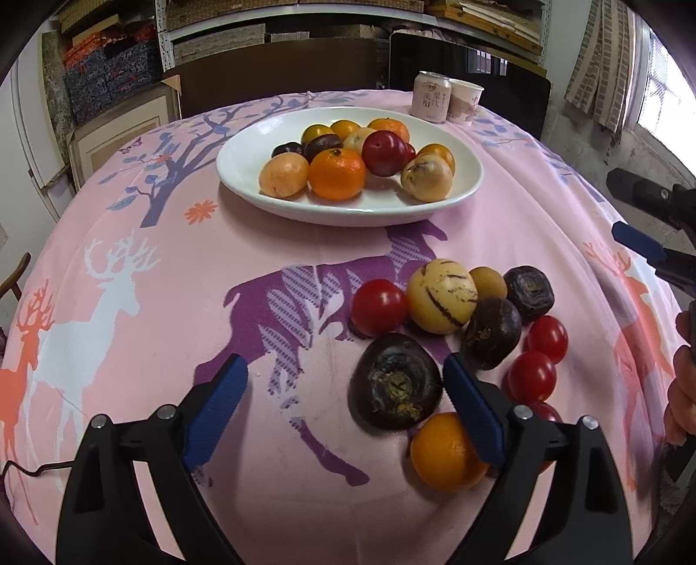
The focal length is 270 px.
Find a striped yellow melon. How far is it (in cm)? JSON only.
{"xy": [442, 296], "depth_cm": 12.5}
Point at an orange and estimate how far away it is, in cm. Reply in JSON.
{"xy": [444, 452], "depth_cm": 8.2}
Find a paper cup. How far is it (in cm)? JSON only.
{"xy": [466, 101], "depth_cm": 35.5}
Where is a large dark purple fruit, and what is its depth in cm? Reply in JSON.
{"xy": [395, 381], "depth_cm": 11.1}
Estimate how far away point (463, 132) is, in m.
0.364
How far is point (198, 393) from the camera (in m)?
0.081
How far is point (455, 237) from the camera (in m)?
0.196
